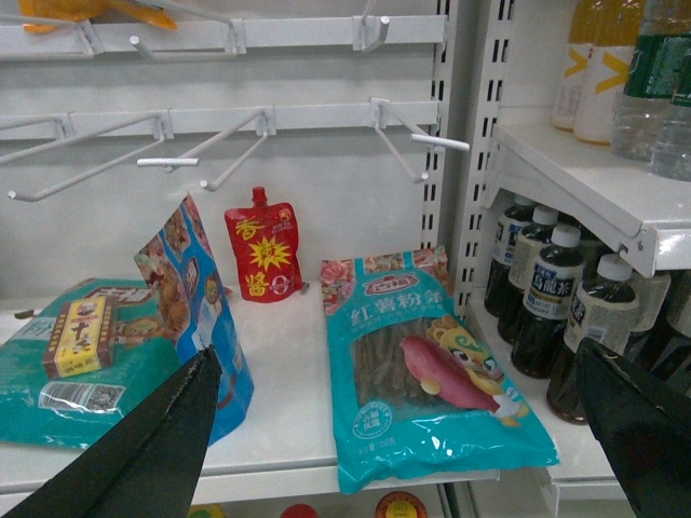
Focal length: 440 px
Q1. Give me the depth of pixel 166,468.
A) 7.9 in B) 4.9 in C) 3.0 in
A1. C)

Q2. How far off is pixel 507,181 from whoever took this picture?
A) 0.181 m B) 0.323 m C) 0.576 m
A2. C)

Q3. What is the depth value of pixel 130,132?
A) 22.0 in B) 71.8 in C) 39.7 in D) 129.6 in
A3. A)

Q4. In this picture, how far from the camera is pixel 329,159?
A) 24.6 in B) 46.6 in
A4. A)

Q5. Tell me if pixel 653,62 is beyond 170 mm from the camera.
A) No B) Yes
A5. B)

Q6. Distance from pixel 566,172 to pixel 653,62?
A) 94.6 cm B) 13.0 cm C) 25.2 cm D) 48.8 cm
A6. B)

